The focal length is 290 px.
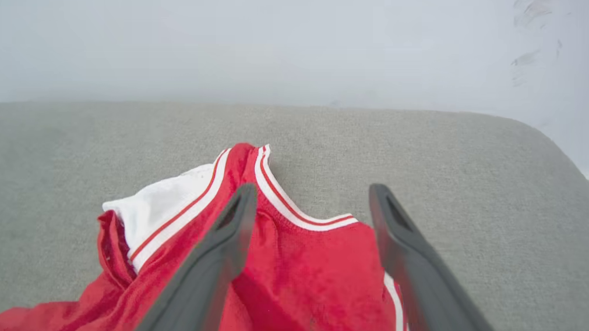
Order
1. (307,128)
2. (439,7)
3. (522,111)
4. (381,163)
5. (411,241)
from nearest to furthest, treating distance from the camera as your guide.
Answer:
1. (411,241)
2. (381,163)
3. (307,128)
4. (439,7)
5. (522,111)

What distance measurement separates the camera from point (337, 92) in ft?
1.943

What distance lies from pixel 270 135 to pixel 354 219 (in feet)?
0.581

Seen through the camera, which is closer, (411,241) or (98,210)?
(411,241)

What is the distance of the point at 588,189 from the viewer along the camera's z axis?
1.004 feet

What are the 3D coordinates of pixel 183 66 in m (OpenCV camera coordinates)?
(-0.223, -0.199, 0.589)

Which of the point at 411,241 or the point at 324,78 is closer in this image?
the point at 411,241

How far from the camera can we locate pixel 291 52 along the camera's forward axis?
1.794ft

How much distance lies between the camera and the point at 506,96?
1.815 feet

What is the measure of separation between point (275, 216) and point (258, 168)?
0.157ft

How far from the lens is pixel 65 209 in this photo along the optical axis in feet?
0.968

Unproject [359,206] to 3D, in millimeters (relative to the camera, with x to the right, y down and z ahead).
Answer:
(66, 42, 284)

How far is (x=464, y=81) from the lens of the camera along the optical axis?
0.543 meters

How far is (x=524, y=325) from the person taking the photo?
20.0 centimetres

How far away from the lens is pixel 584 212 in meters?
0.278

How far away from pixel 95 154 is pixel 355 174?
31.8cm

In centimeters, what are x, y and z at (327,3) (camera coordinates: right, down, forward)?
(5.7, -27.4, 48.4)

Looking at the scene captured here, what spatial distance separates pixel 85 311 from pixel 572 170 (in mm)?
521

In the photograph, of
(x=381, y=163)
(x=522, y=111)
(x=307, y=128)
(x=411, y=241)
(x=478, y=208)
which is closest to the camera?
(x=411, y=241)

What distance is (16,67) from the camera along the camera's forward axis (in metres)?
0.634

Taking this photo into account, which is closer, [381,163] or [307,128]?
[381,163]

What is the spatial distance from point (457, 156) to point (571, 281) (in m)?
0.167

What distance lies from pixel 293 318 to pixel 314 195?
5.26 inches
